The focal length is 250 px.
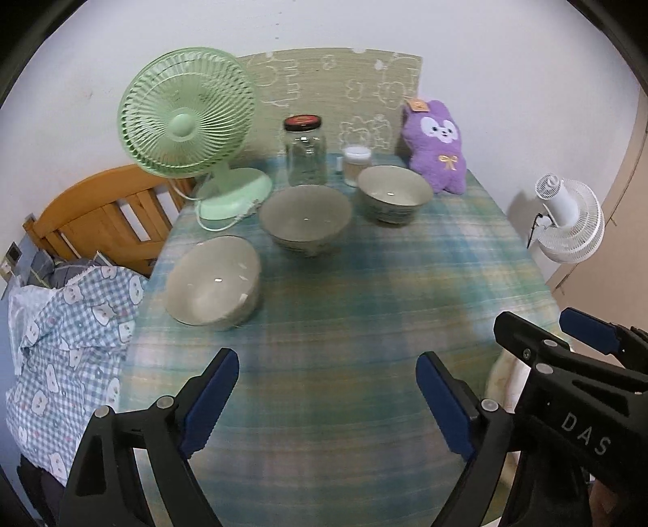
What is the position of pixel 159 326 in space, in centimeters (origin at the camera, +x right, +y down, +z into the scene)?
(-24.0, 6.3, 29.7)

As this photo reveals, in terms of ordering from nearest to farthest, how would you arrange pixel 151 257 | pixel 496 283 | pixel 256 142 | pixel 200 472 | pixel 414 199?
pixel 200 472, pixel 496 283, pixel 414 199, pixel 256 142, pixel 151 257

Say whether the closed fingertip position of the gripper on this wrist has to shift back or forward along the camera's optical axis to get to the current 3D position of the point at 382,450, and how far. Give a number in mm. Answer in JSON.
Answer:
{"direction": "forward", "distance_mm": 79}

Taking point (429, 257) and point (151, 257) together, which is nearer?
point (429, 257)

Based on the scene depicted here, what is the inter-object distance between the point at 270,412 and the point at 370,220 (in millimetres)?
328

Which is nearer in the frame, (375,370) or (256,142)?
(375,370)

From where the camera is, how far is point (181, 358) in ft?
0.888

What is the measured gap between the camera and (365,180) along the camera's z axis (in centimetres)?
38.1

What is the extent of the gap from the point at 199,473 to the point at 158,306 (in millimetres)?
246

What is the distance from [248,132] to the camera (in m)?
0.314

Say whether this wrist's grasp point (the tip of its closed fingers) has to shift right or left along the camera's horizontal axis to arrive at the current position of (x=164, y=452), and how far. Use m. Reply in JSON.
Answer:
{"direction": "left", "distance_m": 0.045}

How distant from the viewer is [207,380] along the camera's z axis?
0.083m

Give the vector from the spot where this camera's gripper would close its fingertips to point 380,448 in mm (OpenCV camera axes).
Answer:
(55, 135, 81)

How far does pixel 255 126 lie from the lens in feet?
1.523

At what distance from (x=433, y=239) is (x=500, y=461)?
38.2cm

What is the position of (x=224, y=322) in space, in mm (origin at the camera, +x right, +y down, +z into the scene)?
(-104, 40, 238)

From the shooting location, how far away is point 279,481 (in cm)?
19.1

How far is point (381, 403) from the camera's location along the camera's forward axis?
0.789ft

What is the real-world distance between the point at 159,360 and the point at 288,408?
188 millimetres

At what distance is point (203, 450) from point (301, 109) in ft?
2.019

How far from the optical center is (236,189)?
0.447m

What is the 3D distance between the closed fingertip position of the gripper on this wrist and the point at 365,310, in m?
0.185

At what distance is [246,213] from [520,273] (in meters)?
0.497

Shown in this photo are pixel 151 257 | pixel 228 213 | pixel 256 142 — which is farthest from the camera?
pixel 151 257

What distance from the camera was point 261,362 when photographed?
0.272 meters

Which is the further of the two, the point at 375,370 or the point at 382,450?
the point at 375,370

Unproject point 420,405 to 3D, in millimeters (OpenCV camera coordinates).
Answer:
(103, 134, 236)
